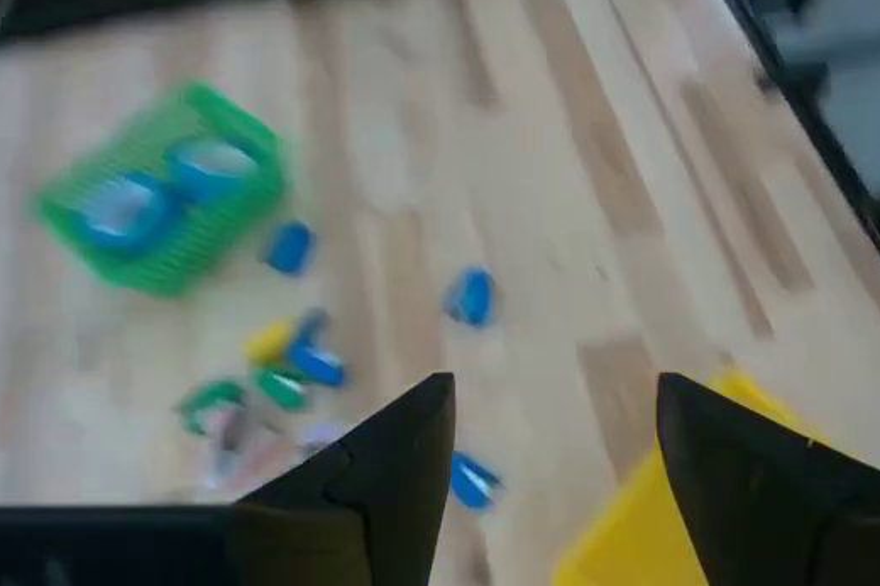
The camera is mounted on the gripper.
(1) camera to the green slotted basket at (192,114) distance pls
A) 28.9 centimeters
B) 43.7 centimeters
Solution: B
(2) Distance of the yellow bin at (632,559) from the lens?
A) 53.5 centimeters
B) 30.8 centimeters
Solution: B
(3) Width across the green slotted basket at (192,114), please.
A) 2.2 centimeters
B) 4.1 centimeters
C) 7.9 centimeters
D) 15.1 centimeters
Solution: D
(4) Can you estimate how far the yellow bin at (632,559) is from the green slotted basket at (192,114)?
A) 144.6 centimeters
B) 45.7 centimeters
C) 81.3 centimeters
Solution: B
